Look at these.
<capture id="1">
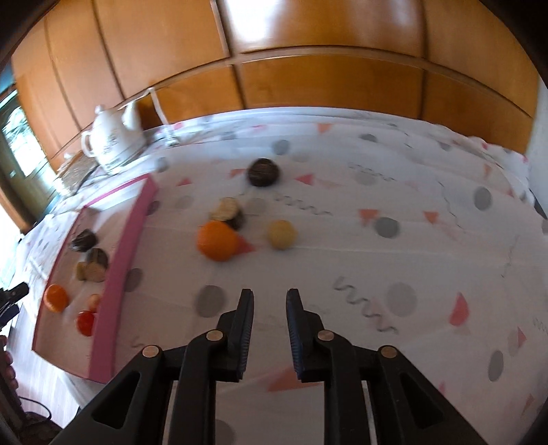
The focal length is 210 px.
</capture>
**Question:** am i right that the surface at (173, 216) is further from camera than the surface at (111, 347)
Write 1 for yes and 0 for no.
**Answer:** 1

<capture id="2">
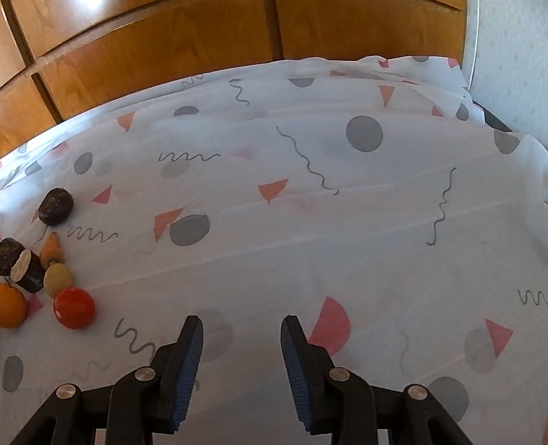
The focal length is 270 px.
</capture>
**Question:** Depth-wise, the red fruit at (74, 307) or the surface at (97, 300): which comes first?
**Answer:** That's the red fruit at (74, 307).

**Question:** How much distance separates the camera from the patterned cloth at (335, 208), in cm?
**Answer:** About 19.0 centimeters from the camera.

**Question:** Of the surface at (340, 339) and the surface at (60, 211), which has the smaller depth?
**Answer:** It's the surface at (340, 339).

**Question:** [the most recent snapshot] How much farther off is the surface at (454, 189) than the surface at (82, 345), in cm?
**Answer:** Around 6.4 centimeters deeper.

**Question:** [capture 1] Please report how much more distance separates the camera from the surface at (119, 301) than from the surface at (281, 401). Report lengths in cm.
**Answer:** My estimate is 6.1 centimeters.

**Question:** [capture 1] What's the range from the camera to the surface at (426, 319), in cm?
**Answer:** Close to 13.0 centimeters.

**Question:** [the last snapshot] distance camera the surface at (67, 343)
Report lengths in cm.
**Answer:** About 12.7 centimeters from the camera.

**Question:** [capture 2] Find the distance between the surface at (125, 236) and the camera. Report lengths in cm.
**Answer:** It's 18.8 centimeters away.

